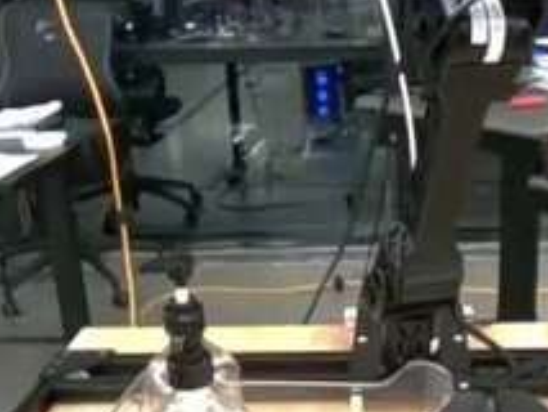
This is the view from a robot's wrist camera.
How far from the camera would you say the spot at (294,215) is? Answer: Estimated at 142.7 in.
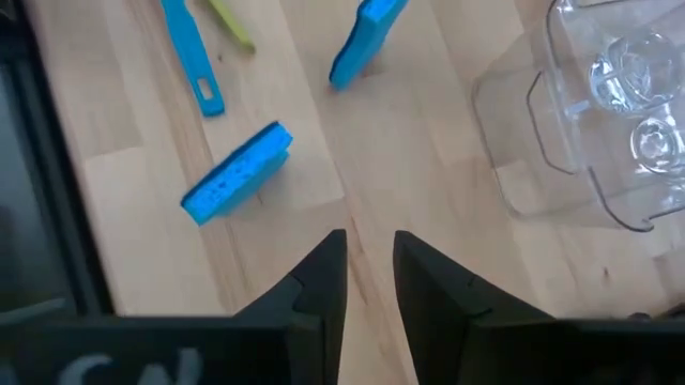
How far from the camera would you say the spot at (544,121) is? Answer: Estimated at 9.8 in.
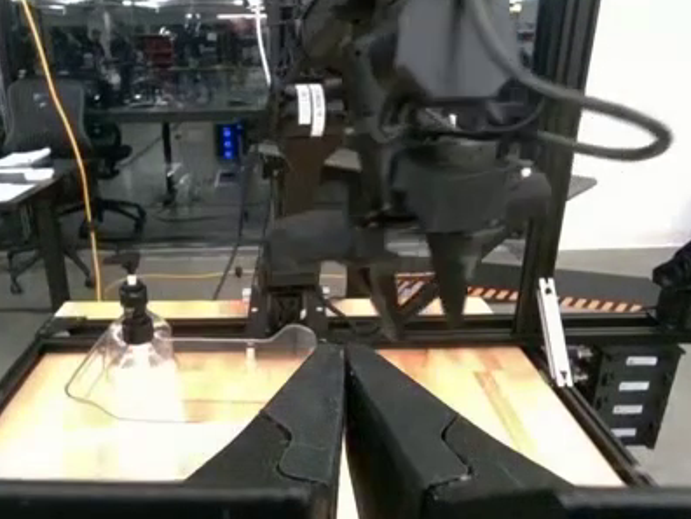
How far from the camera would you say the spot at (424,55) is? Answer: Estimated at 11.4 in.
